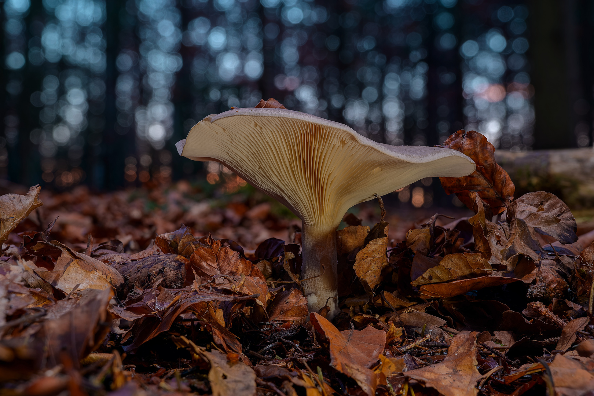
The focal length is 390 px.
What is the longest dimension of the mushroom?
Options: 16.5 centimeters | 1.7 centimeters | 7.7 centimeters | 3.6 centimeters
16.5 centimeters
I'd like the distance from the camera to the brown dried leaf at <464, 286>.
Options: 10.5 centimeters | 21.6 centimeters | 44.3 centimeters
21.6 centimeters
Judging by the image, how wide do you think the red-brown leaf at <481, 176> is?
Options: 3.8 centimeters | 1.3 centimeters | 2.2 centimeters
3.8 centimeters
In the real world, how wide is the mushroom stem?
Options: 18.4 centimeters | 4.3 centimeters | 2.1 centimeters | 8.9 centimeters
2.1 centimeters
